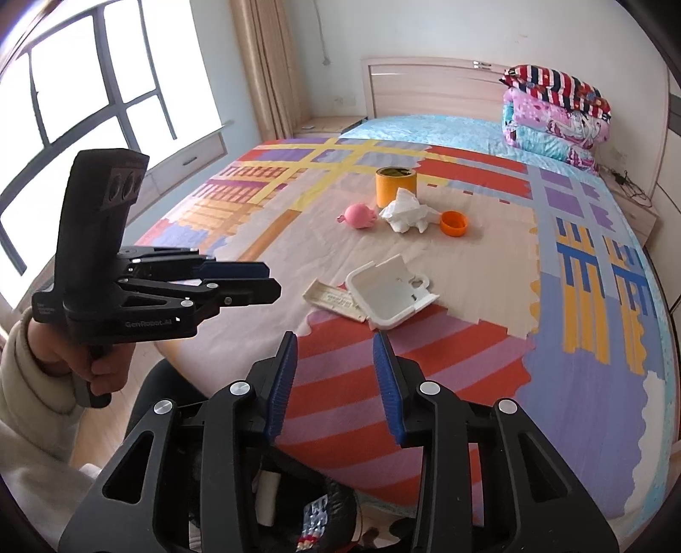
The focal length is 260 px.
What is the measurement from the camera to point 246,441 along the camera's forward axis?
0.063 meters

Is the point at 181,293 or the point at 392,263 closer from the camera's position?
the point at 181,293

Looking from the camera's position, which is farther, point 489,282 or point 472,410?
point 489,282

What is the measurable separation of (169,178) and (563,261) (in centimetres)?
171.3

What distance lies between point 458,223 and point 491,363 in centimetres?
15.5

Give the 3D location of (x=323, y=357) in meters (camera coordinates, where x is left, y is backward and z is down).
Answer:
(0.012, -0.188, 0.059)

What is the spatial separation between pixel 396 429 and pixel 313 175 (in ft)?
1.278

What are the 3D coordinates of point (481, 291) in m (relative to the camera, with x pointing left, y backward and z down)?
(-0.120, -0.200, 0.012)

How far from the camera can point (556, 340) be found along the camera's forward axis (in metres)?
0.152

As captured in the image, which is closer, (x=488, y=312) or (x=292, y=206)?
(x=488, y=312)

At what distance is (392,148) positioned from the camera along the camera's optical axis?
42.1 centimetres

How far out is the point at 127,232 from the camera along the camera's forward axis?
1.088 meters

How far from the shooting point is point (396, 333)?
0.191m

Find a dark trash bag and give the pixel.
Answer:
(307, 511)

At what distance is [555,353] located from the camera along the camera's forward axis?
14.6 centimetres

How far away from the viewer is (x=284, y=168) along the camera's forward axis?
43.6 centimetres

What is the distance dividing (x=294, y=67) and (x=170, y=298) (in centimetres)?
225.1

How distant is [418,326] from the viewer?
0.627ft

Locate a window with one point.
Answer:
(85,106)
